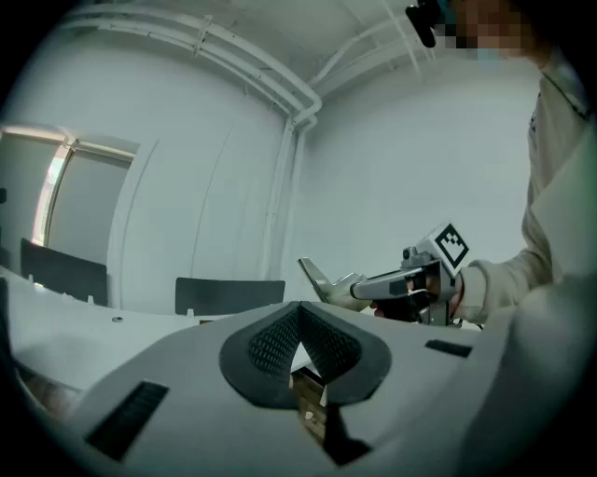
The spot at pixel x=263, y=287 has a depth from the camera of 1.045 metres.
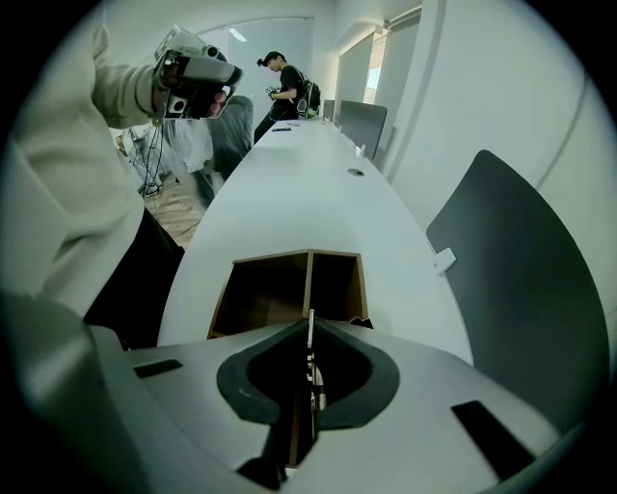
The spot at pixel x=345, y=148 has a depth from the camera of 0.738 metres.
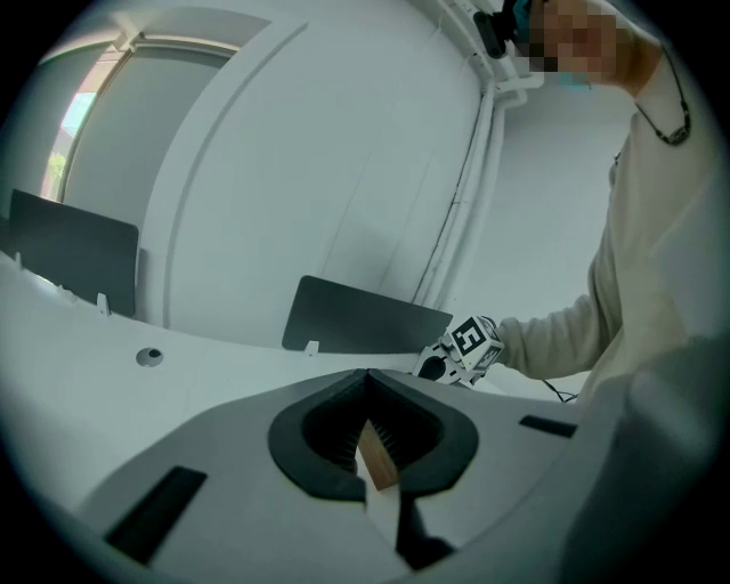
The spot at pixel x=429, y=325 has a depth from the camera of 0.803 metres.
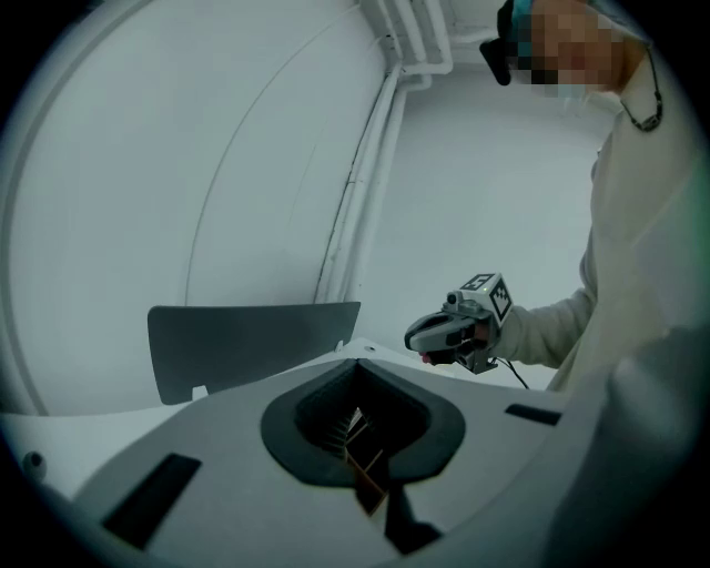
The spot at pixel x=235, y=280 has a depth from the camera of 0.424 metres.
